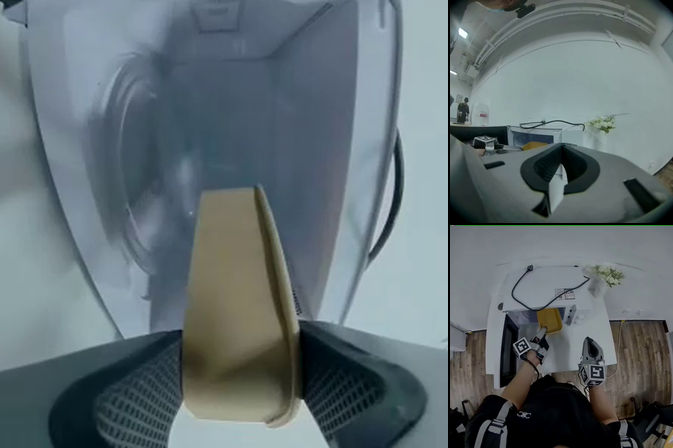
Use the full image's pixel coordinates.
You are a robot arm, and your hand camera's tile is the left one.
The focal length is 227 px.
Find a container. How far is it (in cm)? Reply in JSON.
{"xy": [239, 308], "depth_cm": 9.8}
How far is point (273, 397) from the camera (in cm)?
7.7
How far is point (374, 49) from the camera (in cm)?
12.0
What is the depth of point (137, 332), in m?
0.239
